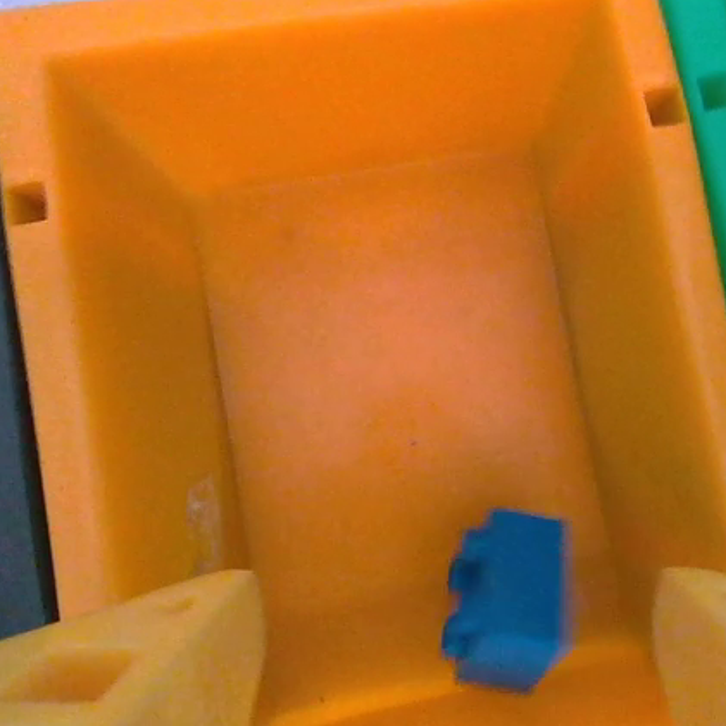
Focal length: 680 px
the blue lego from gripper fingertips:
6.2 cm.
